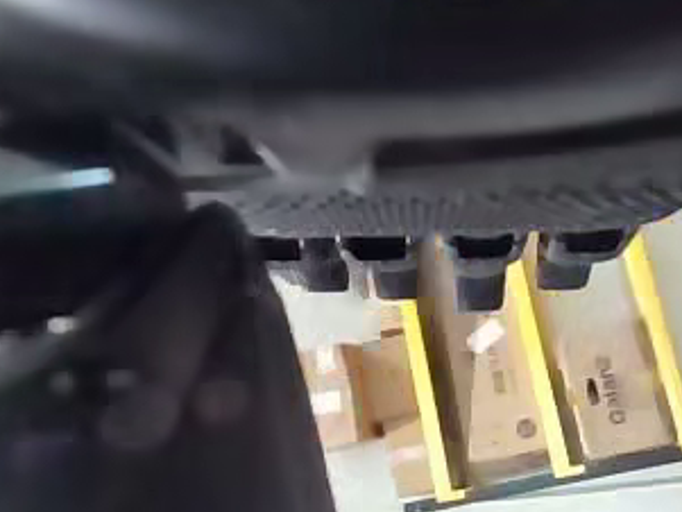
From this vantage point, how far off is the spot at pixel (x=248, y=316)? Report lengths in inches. 2.8 inches
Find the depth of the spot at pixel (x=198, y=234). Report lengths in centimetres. 6.7 centimetres
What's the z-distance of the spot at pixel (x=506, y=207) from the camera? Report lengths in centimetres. 7.5 centimetres
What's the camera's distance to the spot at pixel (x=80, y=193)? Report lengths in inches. 2.5 inches
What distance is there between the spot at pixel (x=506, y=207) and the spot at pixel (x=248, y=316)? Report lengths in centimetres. 3.0 centimetres
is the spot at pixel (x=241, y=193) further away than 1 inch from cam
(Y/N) Y
